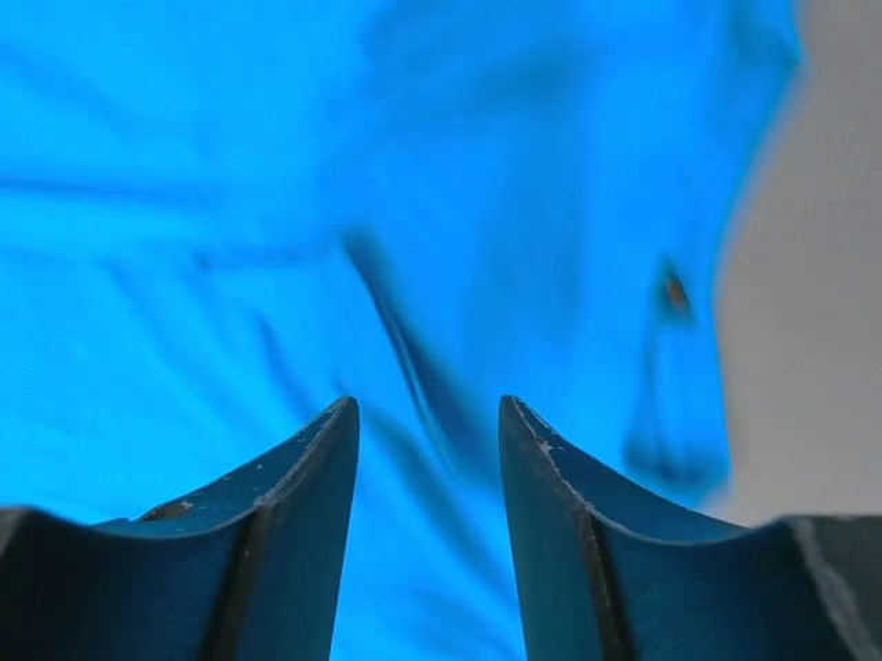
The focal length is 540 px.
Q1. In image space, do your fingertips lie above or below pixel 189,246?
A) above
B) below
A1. B

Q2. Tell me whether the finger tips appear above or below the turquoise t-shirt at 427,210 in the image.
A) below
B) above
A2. A

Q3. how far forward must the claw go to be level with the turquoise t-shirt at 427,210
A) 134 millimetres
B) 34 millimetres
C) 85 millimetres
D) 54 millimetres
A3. C

